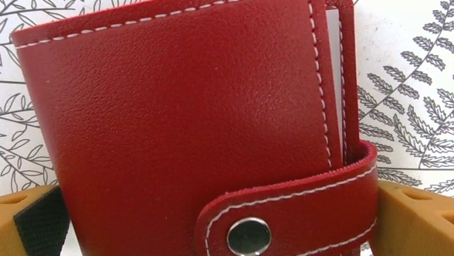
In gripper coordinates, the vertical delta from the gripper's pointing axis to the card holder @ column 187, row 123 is 4cm up.
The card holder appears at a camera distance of 7cm.
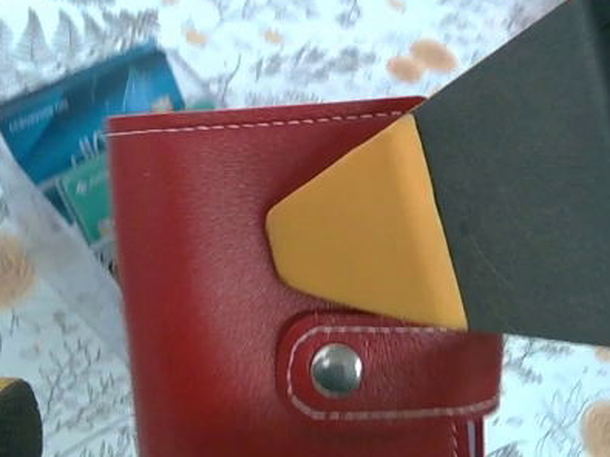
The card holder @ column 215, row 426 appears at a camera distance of 12cm.
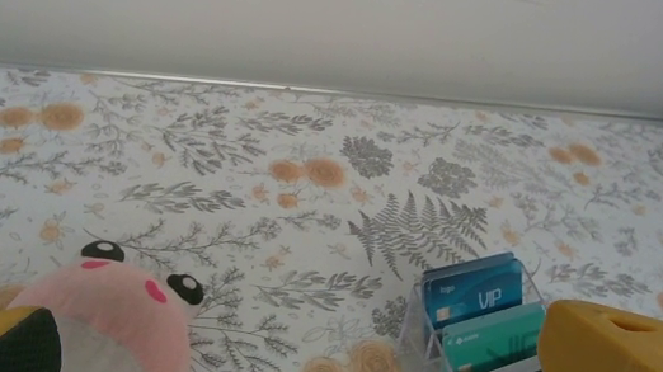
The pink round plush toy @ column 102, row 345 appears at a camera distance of 26cm.
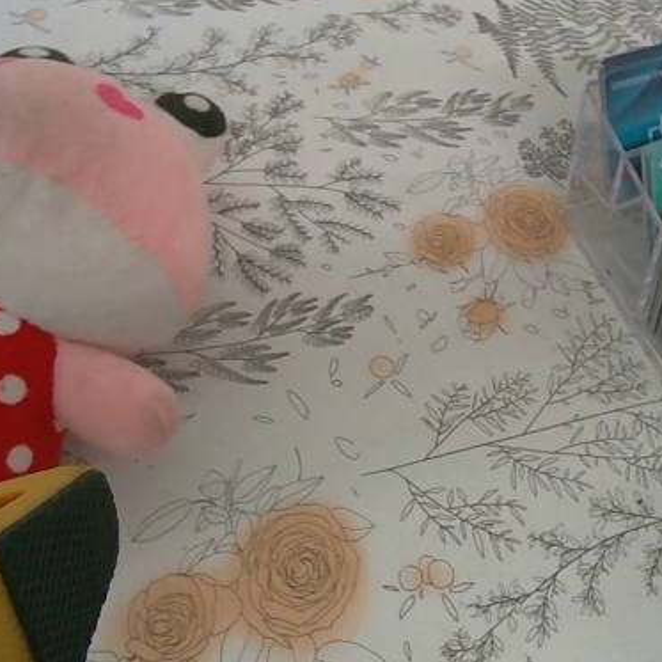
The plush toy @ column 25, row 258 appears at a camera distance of 20cm.
